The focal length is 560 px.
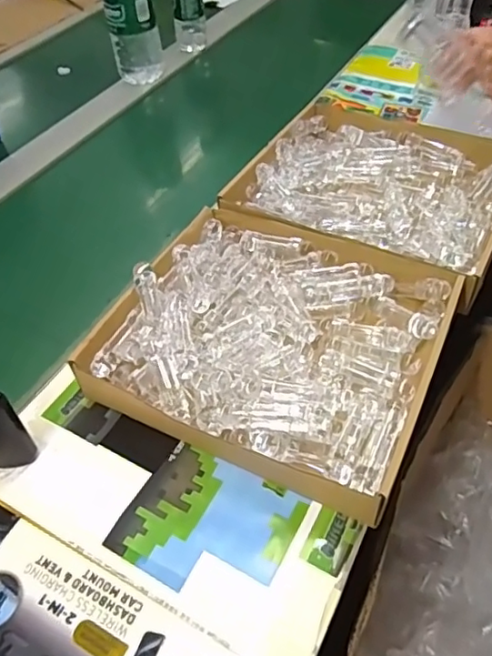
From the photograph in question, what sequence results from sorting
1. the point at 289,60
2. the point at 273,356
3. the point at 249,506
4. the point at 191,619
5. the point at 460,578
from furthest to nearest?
the point at 289,60 → the point at 460,578 → the point at 273,356 → the point at 249,506 → the point at 191,619

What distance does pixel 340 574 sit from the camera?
0.437 meters

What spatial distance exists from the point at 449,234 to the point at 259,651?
18.41 inches

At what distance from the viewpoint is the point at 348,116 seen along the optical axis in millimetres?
823

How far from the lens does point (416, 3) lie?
1110mm

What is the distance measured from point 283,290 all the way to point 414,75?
64.7cm

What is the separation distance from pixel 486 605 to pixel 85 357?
562 mm

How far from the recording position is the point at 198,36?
1.130 metres

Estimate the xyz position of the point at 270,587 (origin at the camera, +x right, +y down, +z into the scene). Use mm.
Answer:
(18, 194, 437)

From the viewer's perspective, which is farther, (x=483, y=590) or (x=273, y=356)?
(x=483, y=590)

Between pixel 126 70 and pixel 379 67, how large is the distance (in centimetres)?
47.8

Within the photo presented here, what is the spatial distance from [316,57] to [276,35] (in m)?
0.175

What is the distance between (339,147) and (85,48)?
2.900 ft

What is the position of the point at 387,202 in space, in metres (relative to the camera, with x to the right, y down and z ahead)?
(0.174, -0.154, 0.683)

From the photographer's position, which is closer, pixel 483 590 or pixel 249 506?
pixel 249 506

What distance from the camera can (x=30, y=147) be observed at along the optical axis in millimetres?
918

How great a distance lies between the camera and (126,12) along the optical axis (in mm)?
943

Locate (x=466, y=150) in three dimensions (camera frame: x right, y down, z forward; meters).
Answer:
(0.308, -0.249, 0.779)

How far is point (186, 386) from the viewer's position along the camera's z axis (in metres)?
0.513

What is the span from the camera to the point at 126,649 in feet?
1.358

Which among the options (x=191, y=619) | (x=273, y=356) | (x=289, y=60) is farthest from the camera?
(x=289, y=60)

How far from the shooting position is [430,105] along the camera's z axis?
0.917 meters
